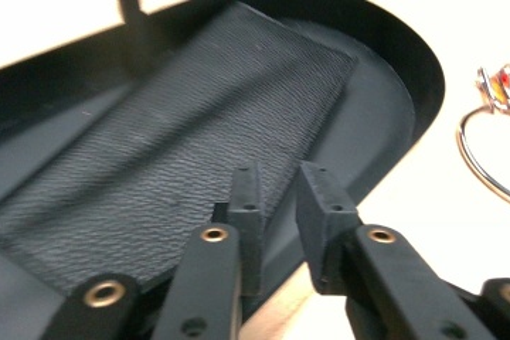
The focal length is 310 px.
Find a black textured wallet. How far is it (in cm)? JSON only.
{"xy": [102, 216], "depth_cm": 12.9}
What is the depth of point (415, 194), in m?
0.16
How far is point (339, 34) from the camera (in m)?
0.23
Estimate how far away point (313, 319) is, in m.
0.12
